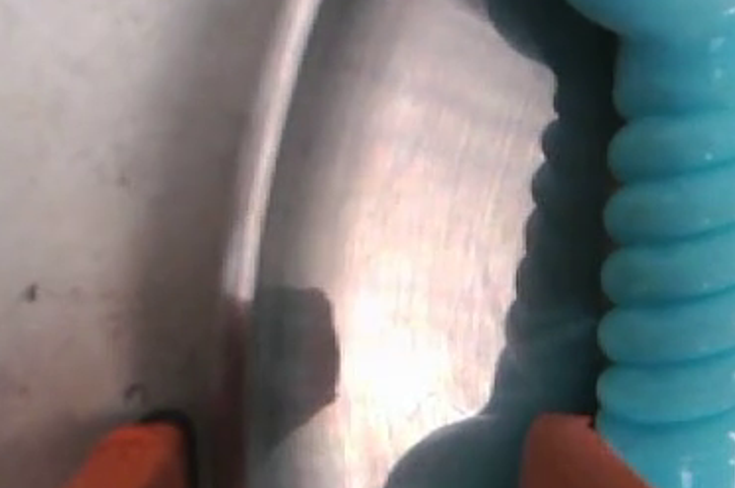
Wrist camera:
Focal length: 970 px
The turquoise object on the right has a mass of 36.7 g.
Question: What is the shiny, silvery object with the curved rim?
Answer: a metal plate or tray

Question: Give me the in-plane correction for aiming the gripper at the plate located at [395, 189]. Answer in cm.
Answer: right by 0 cm, up by 3 cm

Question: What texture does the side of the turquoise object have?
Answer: It has a row of rounded, rope-like ridges.

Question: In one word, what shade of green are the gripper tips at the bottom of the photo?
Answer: Orange

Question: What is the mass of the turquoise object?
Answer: The turquoise object has a mass of 36.7 g.

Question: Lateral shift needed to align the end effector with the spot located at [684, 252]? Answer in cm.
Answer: right by 5 cm

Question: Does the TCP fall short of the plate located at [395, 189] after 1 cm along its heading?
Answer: yep

